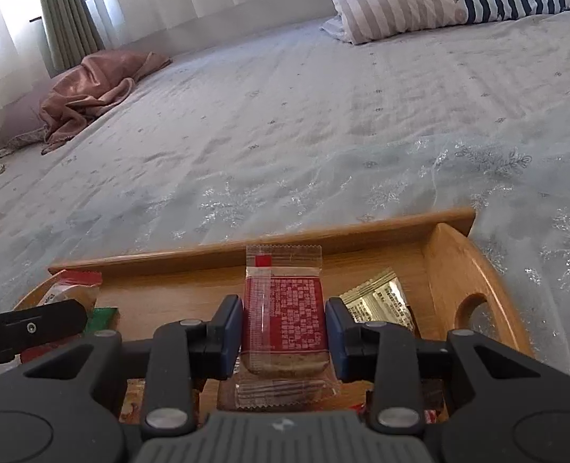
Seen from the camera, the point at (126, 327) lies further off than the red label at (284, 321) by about 14 centimeters.
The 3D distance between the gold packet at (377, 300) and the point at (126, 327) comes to 18 centimeters.
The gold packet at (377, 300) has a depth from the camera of 23 centimeters.
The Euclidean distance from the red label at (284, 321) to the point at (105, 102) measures 107 centimeters.
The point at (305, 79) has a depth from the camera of 72 centimeters.
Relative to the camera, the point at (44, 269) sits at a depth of 37 centimeters.
